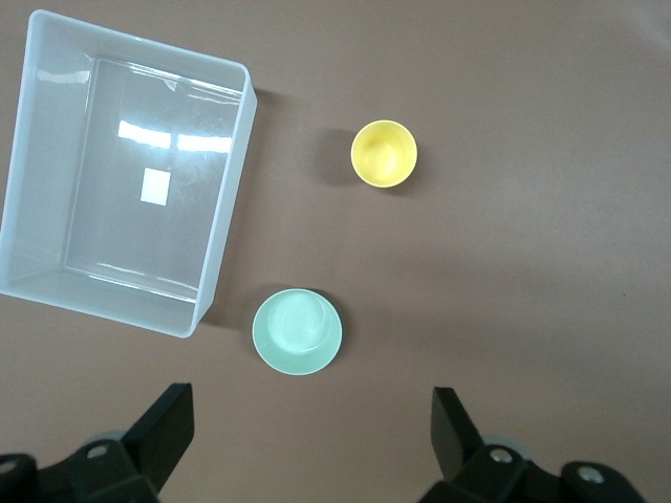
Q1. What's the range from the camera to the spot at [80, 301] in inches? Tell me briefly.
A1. Somewhere near 19.4 inches.

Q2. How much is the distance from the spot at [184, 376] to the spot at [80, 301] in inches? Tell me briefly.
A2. Straight line: 7.1 inches.

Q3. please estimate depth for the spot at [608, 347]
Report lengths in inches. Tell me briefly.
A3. Somewhere near 23.2 inches.

